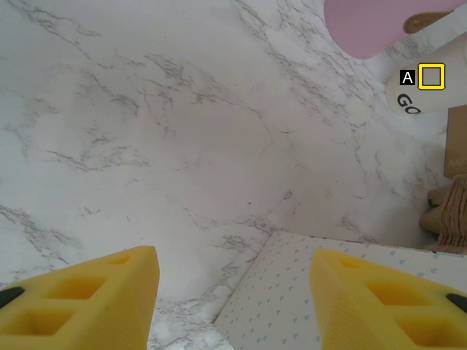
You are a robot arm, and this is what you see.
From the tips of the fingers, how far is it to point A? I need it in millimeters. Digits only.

366

